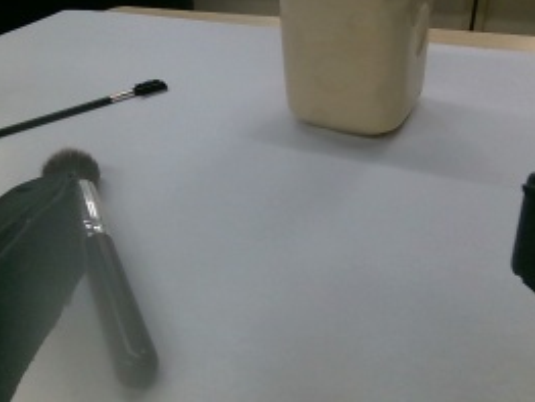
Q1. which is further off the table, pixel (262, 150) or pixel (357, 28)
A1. pixel (357, 28)

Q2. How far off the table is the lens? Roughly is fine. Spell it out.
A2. sixteen centimetres

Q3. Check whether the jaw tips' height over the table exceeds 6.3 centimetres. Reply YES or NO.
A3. YES

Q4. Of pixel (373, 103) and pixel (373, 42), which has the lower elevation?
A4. pixel (373, 103)

